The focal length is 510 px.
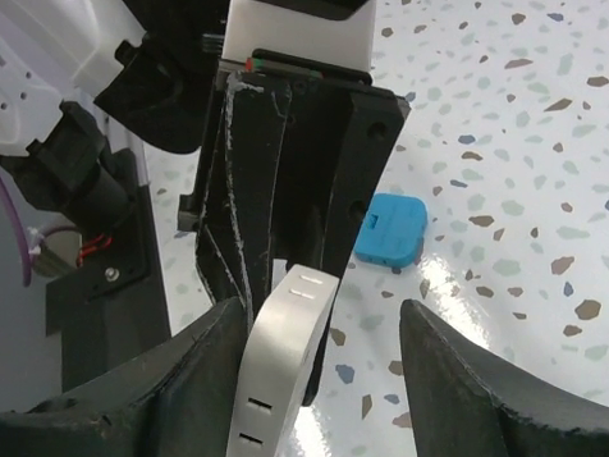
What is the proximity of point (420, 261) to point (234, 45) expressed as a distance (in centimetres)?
28.2

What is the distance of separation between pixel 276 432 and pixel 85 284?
17.02 inches

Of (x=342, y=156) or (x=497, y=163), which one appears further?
(x=497, y=163)

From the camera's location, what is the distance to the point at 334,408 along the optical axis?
0.37 m

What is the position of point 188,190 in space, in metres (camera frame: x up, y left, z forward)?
(0.042, 0.127, 0.561)

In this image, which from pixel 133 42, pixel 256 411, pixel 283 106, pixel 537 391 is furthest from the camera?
pixel 133 42

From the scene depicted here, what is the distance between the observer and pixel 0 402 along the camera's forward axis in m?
0.47

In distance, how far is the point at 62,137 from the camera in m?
0.45

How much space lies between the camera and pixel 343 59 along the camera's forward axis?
19.4cm

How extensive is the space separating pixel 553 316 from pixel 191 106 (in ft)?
0.95

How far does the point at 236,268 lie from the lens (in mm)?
208

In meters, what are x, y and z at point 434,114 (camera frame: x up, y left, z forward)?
(0.115, -0.132, 0.511)

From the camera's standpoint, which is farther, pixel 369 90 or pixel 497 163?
pixel 497 163

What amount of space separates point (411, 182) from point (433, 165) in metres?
0.03

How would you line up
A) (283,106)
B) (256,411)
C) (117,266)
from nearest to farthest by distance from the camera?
(256,411)
(283,106)
(117,266)

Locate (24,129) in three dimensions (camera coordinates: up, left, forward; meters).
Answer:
(0.079, 0.225, 0.416)

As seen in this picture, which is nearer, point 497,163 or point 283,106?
point 283,106

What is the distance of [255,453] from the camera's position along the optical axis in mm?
143

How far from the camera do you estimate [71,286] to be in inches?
20.54

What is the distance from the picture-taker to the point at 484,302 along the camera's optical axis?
0.38m

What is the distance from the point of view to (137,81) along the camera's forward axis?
286 mm

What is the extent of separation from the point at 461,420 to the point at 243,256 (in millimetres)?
115

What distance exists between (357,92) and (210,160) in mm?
71
